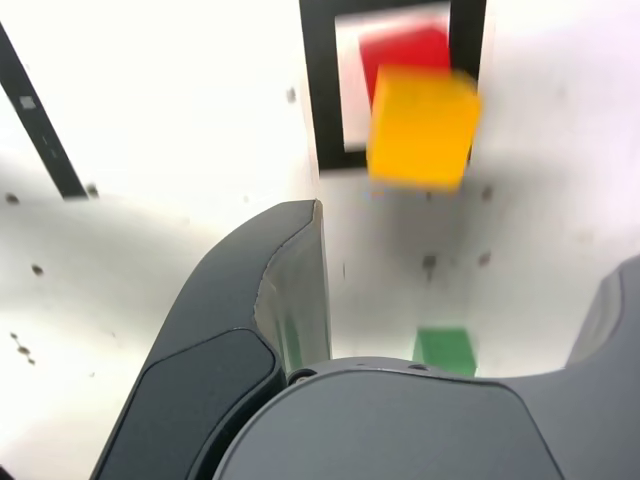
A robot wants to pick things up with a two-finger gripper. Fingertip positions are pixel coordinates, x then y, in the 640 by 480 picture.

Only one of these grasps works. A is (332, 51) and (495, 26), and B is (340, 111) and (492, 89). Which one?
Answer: B

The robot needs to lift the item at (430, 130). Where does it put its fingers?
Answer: [[347, 114], [486, 97]]

